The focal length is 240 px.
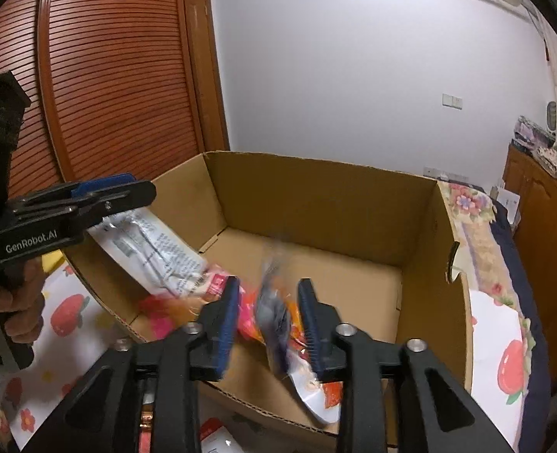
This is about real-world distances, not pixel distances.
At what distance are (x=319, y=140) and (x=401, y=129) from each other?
70.4cm

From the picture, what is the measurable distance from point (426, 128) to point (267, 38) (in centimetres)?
147.7

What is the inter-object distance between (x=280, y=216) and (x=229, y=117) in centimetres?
212.3

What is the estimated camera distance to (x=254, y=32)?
151.5 centimetres

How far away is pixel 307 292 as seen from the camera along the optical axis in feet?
0.331

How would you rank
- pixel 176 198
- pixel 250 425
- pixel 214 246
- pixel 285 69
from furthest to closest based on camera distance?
pixel 285 69 → pixel 214 246 → pixel 176 198 → pixel 250 425

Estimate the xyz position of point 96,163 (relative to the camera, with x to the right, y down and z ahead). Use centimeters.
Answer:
(-64.7, -22.6, 64.0)

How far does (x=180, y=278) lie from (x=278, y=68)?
6.531ft

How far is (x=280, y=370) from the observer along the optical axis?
10.2cm

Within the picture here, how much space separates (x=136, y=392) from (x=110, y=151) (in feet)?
3.021

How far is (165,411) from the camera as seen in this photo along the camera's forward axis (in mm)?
39

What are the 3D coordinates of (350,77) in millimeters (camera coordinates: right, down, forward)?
(568, -1129, 1498)

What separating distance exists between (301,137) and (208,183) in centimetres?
180.0

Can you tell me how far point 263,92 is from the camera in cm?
183.7

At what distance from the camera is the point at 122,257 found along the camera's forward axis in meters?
0.193

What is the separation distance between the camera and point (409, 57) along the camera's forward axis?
3.969 ft

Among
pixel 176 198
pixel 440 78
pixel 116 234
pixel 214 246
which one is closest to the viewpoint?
pixel 116 234

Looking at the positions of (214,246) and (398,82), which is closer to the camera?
(214,246)

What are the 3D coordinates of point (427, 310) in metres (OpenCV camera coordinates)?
(0.113, 0.063, 0.146)

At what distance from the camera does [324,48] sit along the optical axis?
142.7 centimetres

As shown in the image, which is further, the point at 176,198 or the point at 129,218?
the point at 176,198

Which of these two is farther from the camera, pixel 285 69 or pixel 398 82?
pixel 285 69

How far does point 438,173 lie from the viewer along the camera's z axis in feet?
5.287
